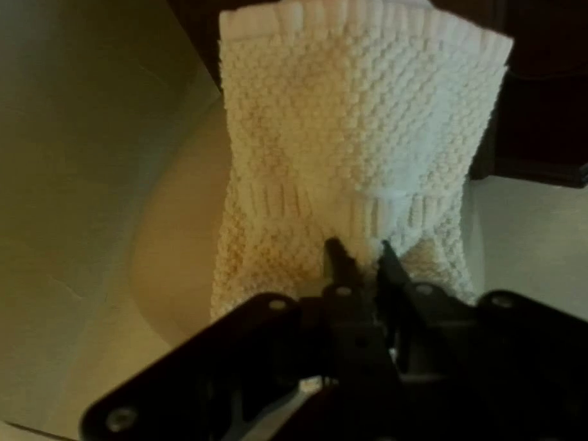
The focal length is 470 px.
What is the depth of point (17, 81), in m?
0.440
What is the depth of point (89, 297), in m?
0.540
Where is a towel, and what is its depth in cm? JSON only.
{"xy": [343, 119], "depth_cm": 14.5}
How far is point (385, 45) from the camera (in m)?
0.140
